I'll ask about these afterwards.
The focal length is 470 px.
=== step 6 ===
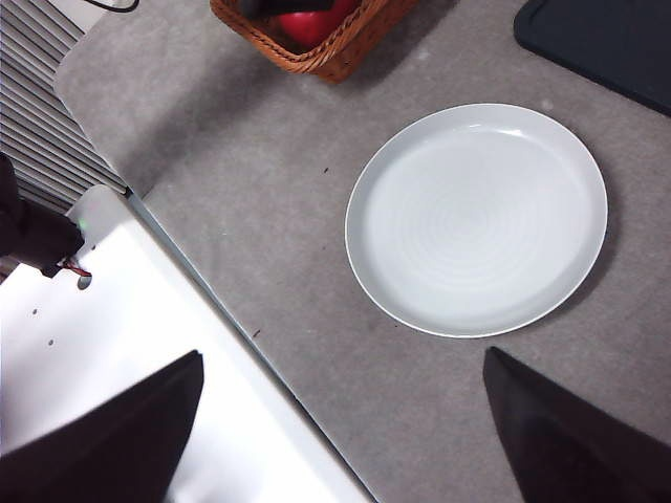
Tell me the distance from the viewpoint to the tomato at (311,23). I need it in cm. 44.0 cm
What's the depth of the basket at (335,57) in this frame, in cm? 42.1 cm
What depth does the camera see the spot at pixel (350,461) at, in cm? 33.1 cm
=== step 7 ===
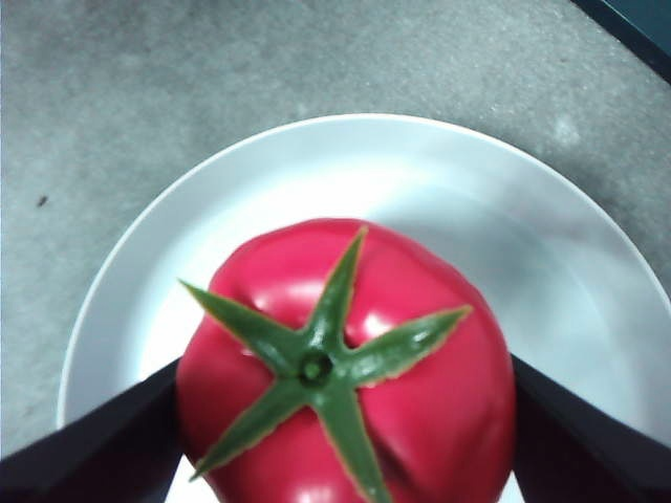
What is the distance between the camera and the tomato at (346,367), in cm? 8.9 cm
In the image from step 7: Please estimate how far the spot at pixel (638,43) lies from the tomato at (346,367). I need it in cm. 14.2 cm
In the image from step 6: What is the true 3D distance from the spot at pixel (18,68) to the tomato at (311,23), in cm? 111.9 cm
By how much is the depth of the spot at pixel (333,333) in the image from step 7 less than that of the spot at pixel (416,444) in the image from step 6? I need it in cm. 22.7 cm
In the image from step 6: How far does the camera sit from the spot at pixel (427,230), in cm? 36.8 cm
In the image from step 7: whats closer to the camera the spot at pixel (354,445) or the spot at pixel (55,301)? The spot at pixel (354,445)
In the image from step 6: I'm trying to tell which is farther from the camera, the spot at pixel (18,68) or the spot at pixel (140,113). The spot at pixel (18,68)
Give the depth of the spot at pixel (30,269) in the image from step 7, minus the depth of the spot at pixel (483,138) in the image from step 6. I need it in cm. -19.9 cm
